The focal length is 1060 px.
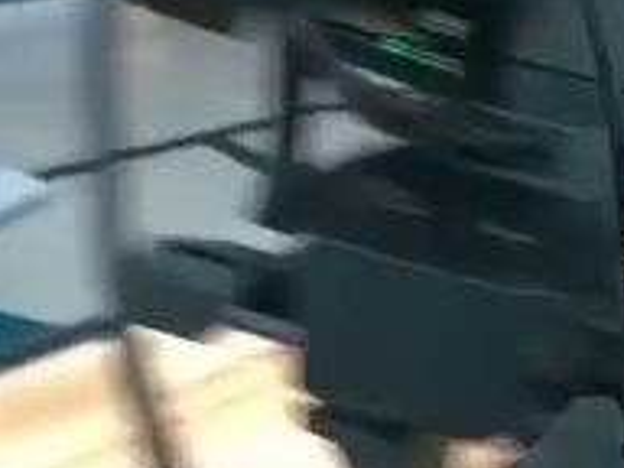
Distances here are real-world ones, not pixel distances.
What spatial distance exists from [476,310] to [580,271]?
20mm

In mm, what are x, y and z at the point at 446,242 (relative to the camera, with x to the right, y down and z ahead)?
(25, 2, 189)

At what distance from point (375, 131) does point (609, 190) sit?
5.1 cm

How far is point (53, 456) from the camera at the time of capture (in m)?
0.36

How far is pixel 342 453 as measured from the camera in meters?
0.24

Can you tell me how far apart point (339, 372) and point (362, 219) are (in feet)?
0.09

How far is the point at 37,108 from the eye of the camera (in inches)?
112.32

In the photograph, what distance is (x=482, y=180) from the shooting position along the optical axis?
0.704 ft

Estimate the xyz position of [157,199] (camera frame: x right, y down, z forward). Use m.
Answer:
(-0.317, -0.072, 2.385)

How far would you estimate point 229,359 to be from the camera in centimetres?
41.3

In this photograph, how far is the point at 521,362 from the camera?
0.578 feet

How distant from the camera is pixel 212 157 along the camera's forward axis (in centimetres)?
261.7

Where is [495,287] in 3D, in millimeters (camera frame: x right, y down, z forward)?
(31, 9, 175)

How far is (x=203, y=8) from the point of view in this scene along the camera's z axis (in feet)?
0.73

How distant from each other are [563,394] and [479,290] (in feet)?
0.07

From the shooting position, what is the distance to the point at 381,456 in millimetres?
239
